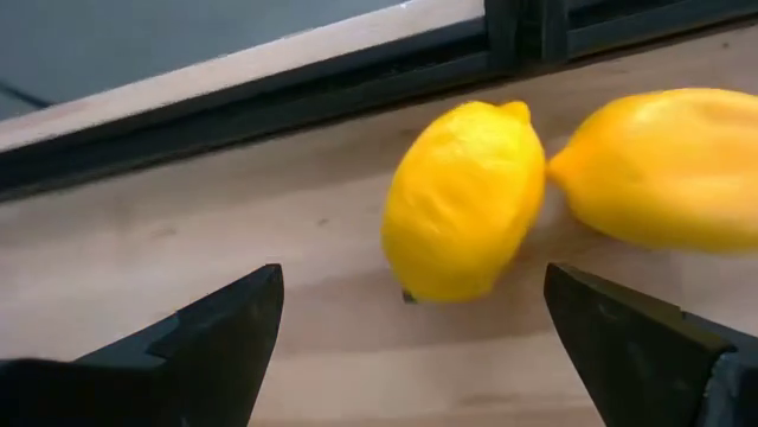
1. What's the range from the camera to the yellow lemon @ x=464, y=197?
(A) 11.2 cm
(B) 6.5 cm
(A)
2. Gripper needs to face the yellow lemon @ x=464, y=197. What's the shift across and up/down?
(A) 1.2 cm to the right, then 2.1 cm up
(B) 1.2 cm to the right, then 2.1 cm down
(A)
